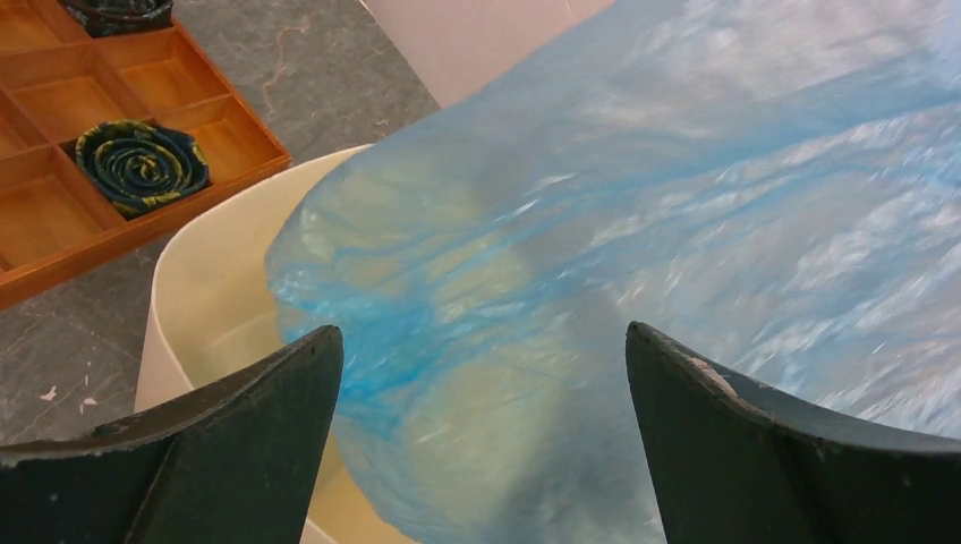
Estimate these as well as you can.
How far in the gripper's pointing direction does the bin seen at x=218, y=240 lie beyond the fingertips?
3.5 in
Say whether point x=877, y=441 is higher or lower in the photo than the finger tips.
lower
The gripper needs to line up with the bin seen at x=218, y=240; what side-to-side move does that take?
left: 5.3 in
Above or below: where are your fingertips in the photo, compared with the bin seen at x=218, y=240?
below
